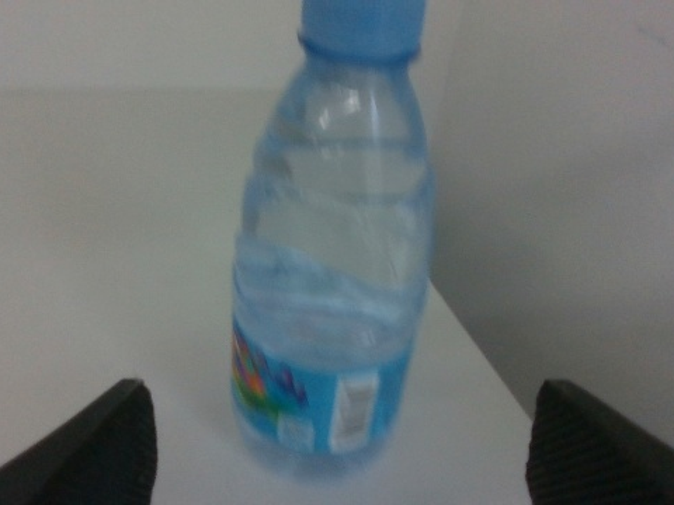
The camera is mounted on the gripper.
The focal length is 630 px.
- which one is more distant the spot at (197, 76) or the spot at (618, 362)
(A) the spot at (618, 362)
(B) the spot at (197, 76)
- B
- What's the distance to the spot at (104, 177) from the camera position?
(A) 20 centimeters
(B) 39 centimeters
(C) 28 centimeters
- B
- Does the spot at (629, 263) appear closer to the camera than the spot at (97, 463) in this picture?
(A) Yes
(B) No
- B
- Estimate the real-world distance between the spot at (361, 46) and the spot at (97, 463).
(A) 6 centimeters
(B) 10 centimeters
(C) 20 centimeters
- B
- What distance is there between the spot at (104, 177) and the spot at (629, 263)?
(A) 48 centimeters
(B) 33 centimeters
- B
- The spot at (197, 76) from the spot at (510, 321), distance?
(A) 49 centimeters
(B) 32 centimeters
- B
- Camera distance of the spot at (510, 321)?
(A) 51 centimeters
(B) 246 centimeters
(C) 145 centimeters
(D) 86 centimeters
- A
- Could you estimate how far the spot at (361, 46) is from the camera?
(A) 30 centimeters
(B) 15 centimeters
- B
